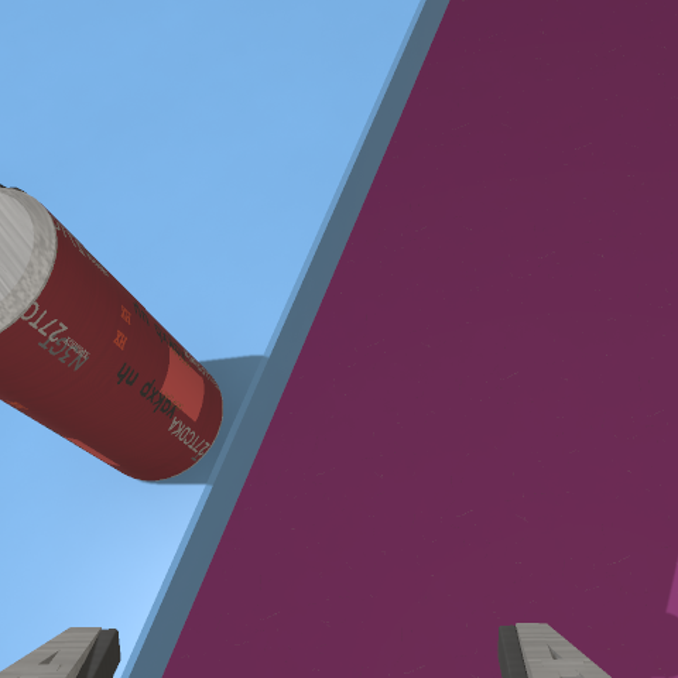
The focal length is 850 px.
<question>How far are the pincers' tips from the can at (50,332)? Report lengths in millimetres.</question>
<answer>162</answer>
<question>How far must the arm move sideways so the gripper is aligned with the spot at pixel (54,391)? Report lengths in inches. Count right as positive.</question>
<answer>-3.6</answer>
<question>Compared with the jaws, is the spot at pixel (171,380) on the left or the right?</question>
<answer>left</answer>
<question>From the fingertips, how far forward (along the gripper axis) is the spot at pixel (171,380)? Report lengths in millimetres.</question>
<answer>192</answer>
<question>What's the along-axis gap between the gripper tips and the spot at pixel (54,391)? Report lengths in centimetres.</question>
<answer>15.0</answer>
